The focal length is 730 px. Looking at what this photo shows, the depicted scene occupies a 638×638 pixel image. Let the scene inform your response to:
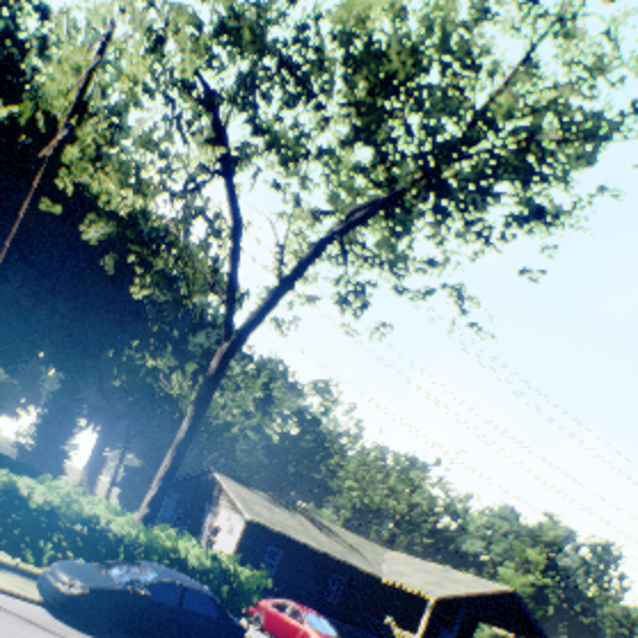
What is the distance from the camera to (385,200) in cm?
2405

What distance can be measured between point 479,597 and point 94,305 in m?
34.9

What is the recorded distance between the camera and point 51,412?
7429 cm

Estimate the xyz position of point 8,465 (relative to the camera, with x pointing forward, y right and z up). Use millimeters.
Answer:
(45329, -20709, -9602)

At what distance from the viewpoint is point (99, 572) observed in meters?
14.5

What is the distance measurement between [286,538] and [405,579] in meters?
7.72

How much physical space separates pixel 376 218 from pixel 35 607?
56.0 feet

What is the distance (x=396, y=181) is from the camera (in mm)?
22924

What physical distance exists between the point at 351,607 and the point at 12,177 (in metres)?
37.0

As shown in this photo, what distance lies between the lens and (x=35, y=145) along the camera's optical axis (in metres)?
54.3

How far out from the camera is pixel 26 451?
72.5 meters

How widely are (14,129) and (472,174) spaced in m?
39.7

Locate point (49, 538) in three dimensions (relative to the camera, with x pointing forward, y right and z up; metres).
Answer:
(17.54, -6.99, -5.66)

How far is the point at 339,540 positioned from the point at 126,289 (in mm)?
24351

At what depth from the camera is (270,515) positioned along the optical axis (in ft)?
134

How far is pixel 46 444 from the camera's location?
240 feet

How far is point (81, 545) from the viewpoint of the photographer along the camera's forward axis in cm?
1805

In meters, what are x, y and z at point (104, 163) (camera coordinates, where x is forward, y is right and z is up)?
(21.63, -6.33, 4.44)
